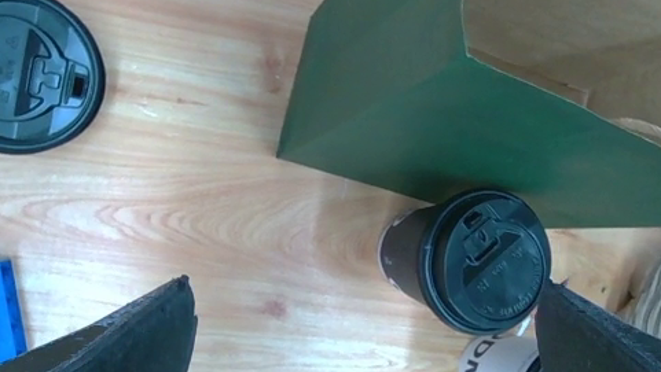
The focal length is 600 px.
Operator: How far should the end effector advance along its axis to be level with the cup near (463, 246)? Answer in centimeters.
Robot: Approx. 12.8 cm.
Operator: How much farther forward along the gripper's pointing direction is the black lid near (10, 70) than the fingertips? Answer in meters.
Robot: Approx. 0.198 m.
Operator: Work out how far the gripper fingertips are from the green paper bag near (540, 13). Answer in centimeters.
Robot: Approx. 27.0 cm.
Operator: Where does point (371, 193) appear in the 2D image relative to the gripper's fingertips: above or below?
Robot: Above.
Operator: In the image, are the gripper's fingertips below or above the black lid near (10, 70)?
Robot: Below.
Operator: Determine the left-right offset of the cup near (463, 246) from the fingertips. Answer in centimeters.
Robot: 5.5 cm right.
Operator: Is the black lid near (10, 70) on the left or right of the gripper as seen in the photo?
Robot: Left.
